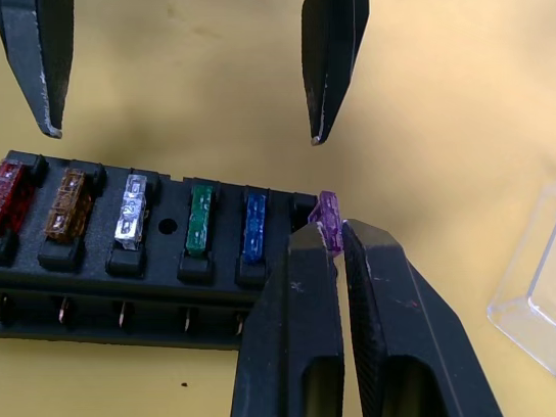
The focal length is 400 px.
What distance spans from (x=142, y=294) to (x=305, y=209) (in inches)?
2.01

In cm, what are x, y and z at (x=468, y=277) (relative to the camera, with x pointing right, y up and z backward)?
(7.7, -2.8, -16.0)

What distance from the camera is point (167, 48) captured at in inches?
7.15

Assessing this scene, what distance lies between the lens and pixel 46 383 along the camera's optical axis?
11.2 cm

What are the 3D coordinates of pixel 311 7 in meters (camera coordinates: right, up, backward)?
(0.011, 0.068, -0.135)

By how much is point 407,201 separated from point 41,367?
0.142 m

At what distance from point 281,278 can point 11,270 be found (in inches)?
2.63

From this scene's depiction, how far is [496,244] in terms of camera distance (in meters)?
0.172

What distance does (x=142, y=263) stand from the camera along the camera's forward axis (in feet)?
0.337

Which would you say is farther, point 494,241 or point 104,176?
point 494,241

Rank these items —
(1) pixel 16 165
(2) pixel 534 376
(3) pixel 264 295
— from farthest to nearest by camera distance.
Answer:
(2) pixel 534 376 → (1) pixel 16 165 → (3) pixel 264 295

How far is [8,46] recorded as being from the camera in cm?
10.4

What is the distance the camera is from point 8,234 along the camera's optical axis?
0.323 feet

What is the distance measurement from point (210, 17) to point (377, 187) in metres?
0.119

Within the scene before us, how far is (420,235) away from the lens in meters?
0.165

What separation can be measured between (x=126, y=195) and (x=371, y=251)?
2.58 inches

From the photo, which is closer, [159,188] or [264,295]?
[264,295]

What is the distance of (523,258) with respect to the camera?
173 mm

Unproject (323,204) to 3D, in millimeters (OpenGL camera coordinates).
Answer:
(13, 1, -115)

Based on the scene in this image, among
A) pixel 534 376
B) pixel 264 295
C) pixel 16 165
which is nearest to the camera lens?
pixel 264 295

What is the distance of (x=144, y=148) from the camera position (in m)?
0.152

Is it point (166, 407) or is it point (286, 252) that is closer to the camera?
point (286, 252)

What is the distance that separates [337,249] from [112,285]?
0.057 meters
